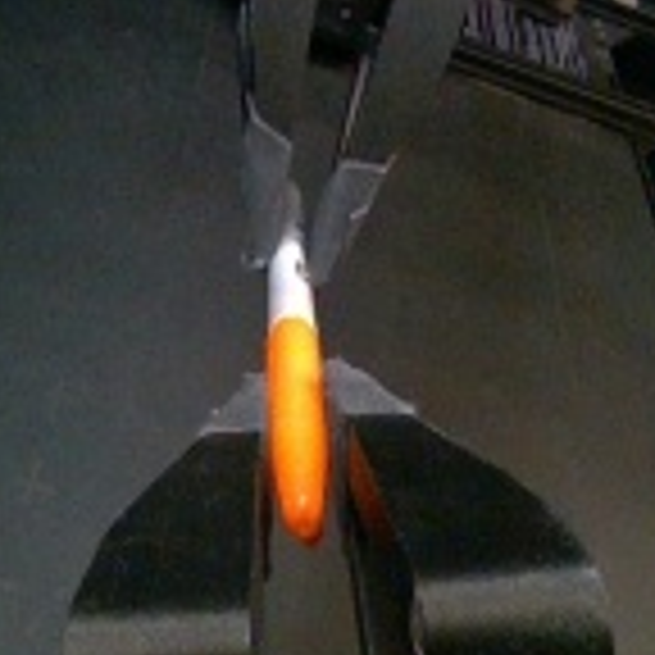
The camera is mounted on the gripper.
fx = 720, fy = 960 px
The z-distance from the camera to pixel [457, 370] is 18.2 in.
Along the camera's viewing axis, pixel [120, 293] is 16.1 in out.
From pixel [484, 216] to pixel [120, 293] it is 11.2 in.
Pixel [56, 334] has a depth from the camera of 15.1 in.
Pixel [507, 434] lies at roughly 17.6 in from the camera.
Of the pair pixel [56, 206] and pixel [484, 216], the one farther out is pixel [484, 216].
